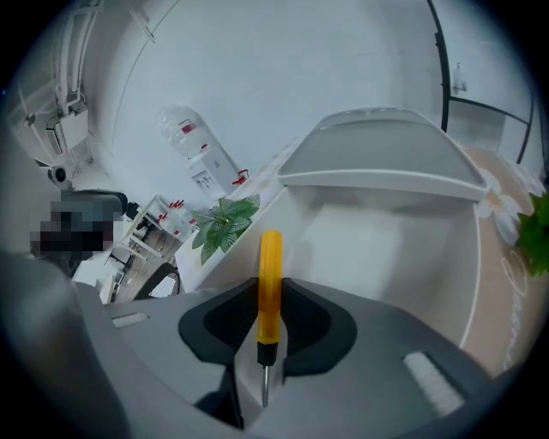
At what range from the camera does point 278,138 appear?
35.45 inches

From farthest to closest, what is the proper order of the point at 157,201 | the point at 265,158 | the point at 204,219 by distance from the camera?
1. the point at 157,201
2. the point at 265,158
3. the point at 204,219

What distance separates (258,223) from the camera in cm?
12.8

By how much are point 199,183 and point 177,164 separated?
0.51 meters

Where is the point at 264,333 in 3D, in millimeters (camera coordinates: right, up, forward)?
(-8, -99, 88)

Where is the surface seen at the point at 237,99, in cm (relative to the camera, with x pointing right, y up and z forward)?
(-26.2, 83.9, 71.6)

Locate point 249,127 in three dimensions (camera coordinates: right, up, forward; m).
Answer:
(-0.190, 0.687, 0.871)

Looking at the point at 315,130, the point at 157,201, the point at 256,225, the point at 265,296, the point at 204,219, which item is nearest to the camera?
the point at 265,296

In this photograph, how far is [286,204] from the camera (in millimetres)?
143

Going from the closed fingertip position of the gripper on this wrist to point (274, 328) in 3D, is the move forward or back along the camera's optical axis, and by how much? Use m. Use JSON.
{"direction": "back", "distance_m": 0.018}

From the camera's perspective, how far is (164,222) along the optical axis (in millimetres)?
1620

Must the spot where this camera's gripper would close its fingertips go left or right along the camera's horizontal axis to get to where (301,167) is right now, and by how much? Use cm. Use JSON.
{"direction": "right", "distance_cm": 3.5}

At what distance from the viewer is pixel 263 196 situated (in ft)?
0.91

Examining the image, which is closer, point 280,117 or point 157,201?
point 280,117

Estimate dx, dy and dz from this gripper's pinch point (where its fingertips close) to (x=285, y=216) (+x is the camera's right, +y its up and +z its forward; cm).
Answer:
(1.9, 5.4, 3.9)

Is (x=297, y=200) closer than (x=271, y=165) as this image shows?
Yes

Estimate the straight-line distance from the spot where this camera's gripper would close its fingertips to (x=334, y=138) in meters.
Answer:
0.17

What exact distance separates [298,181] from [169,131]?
1.23m

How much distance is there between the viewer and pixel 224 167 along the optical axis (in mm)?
1066

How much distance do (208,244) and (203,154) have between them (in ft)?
3.53

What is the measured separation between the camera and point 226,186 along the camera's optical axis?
108.3cm

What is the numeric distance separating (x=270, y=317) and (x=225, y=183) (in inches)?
44.72

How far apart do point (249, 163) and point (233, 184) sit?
0.791 ft

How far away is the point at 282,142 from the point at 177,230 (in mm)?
1958

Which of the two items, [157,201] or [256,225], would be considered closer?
[256,225]

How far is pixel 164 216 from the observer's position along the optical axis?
162.8 cm

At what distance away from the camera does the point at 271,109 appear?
741 mm
